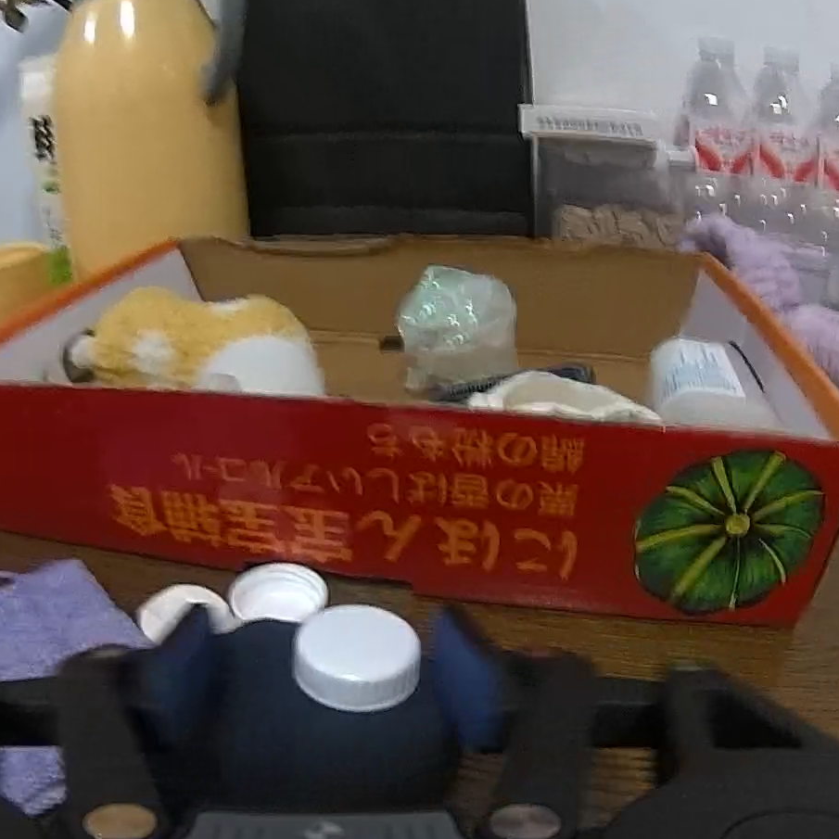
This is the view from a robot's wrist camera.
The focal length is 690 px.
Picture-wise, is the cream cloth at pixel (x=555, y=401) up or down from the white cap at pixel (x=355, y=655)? up
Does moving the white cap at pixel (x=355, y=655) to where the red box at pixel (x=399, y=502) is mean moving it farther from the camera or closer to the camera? farther
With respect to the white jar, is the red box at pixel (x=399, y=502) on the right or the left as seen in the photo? left
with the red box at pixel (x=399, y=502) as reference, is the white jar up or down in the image up
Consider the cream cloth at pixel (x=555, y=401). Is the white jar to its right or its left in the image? right
